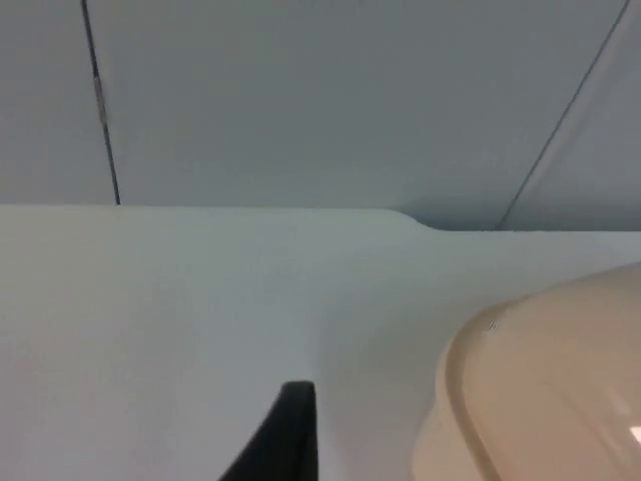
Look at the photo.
> Out of pixel [111, 409] and pixel [84, 206], which is closer in?
pixel [111, 409]
> Estimate the distance that separates pixel [443, 115] and pixel [232, 367]. Measure in inches. Leave out the unit.
11.1
> Pixel [92, 442] and pixel [443, 115]: which one is nearer to the camera?
pixel [92, 442]
> What's the depth to pixel [61, 116] (inches)? Leave out the unit.
19.4
> How far back from the lens is pixel [49, 195] (inches)? Leave out the unit.
21.9
> What's the distance to pixel [232, 367] from the camera position (inches)? Leave out the unit.
19.1
